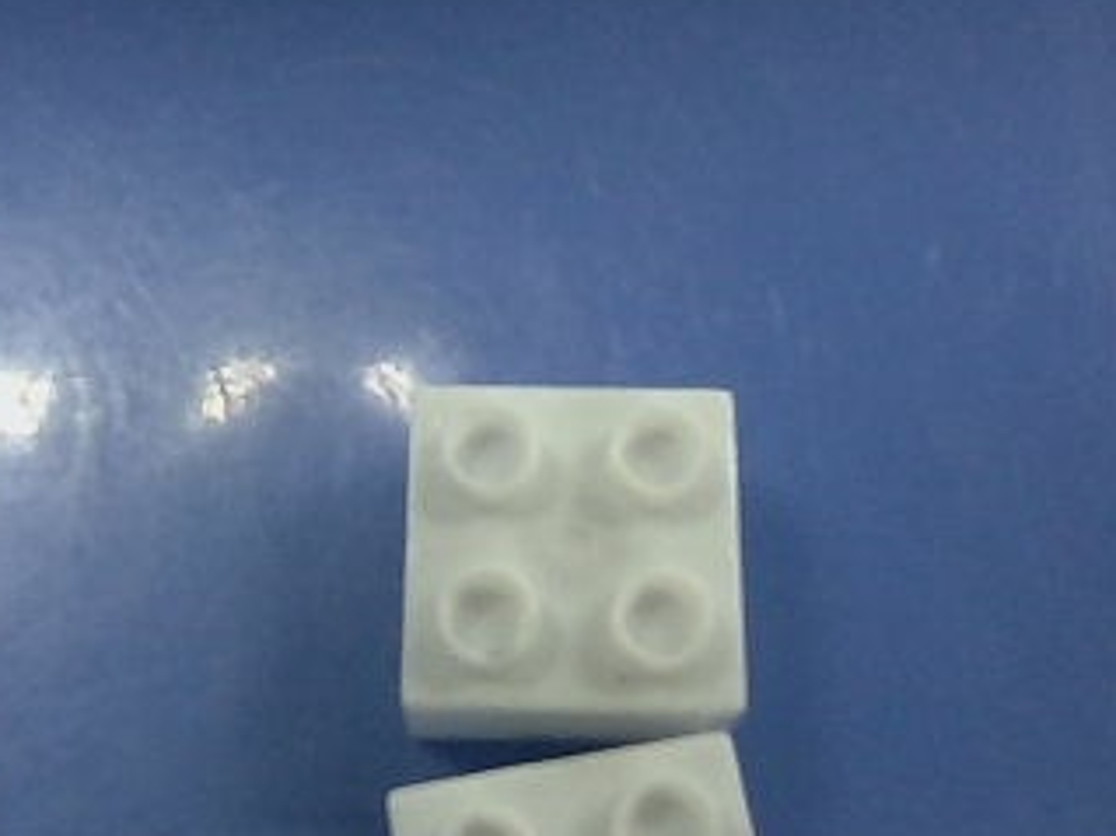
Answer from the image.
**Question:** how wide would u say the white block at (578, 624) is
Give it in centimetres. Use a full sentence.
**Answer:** A gripper closing on the white block at (578, 624) needs an opening of about 3.1 cm.

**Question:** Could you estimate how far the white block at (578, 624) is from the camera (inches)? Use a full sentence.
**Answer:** The depth of the white block at (578, 624) is 5.9 in.

